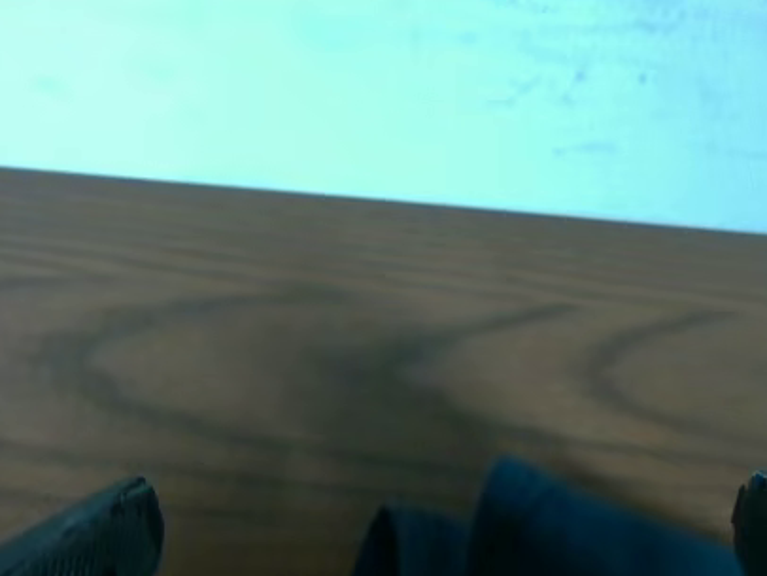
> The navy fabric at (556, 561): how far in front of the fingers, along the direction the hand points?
Close to 7.2 cm.
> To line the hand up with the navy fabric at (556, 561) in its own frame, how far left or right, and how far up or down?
Move the gripper 3.6 cm right and 9.8 cm down.
